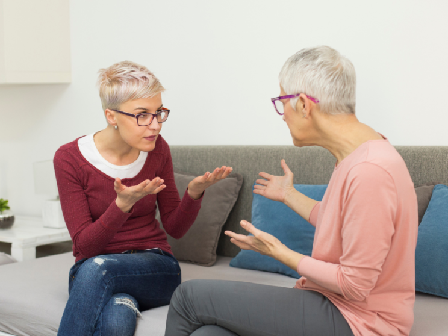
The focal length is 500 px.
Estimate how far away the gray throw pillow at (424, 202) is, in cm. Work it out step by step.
Edge pixels: (440, 182), (418, 224)
True size ≈ 17.3 cm
Apparent size = sqrt((440 - 418)^2 + (224 - 182)^2) = 47 px
Distance from the camera = focal length * true size / apparent size = 500 * 17.3 / 47 = 184.0 cm
